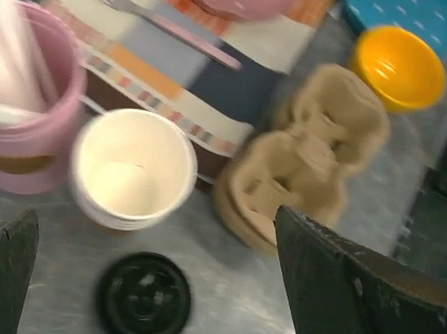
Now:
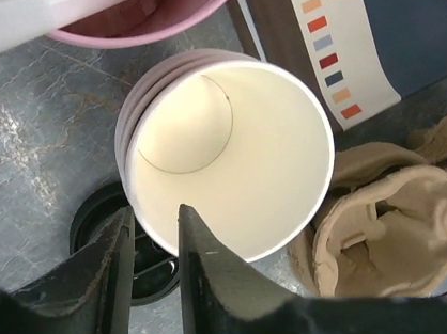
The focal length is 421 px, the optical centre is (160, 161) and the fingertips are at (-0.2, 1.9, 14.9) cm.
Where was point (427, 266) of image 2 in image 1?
[330, 192]
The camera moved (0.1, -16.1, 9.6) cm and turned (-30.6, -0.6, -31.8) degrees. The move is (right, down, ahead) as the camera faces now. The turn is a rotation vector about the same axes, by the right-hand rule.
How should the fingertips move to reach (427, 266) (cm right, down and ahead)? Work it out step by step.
Same point in image 1: (330, 192)
Lens distortion: small
Corrected for the turn = (330, 192) rotated by (30.6, 0.6, 31.8) degrees = (362, 62)
Shift in y = 62 - 266 = -204 px
Pixels from centre = 62 - 161 = -99 px
Depth = (focal length · move down - pixels from centre · move ahead) / shift = (421 · (-16.1) - (-99) · 9.6) / (-204) = (-6778.1 - (-950.4)) / (-204) = -5827.7 / (-204) = 28.6 cm
Right of the camera ≈ 18.4 cm
Down from the camera ≈ 7.2 cm
From the fingertips = (right, down, depth) - fingertips = (18.4, 7.2, 28.6) - (-0.2, 1.9, 14.9) = (18.6, 5.3, 13.7) cm
Between the fingers? no
